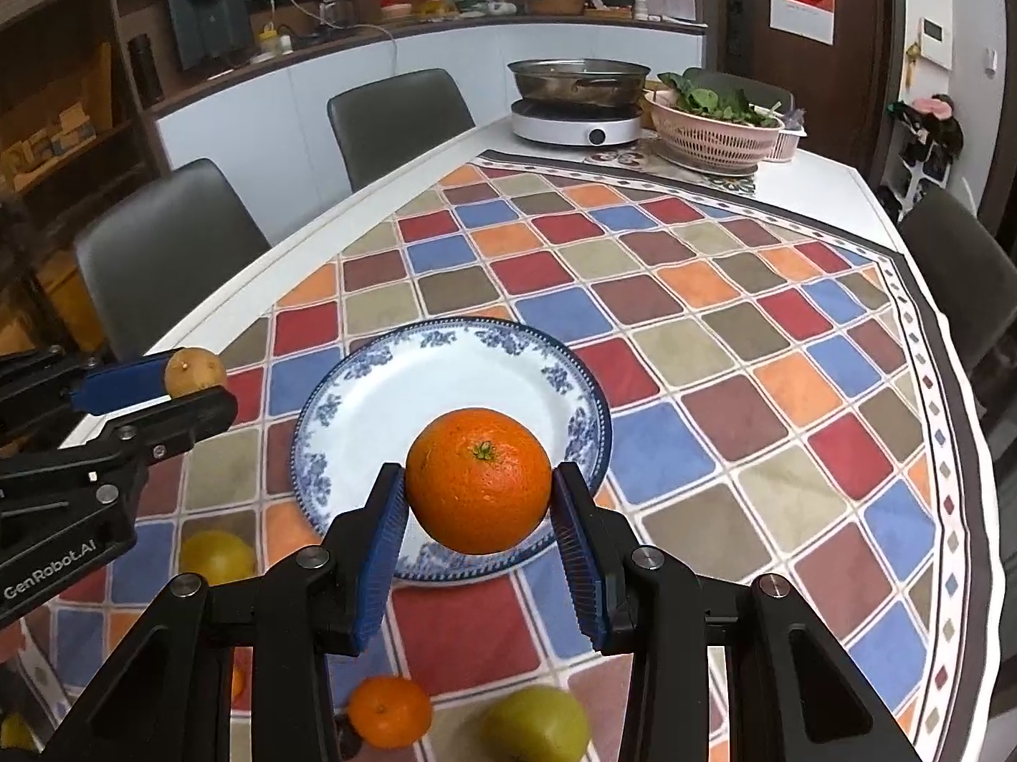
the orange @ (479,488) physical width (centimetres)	3.8
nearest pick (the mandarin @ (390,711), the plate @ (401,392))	mandarin
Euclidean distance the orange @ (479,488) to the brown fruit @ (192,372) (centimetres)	11.6
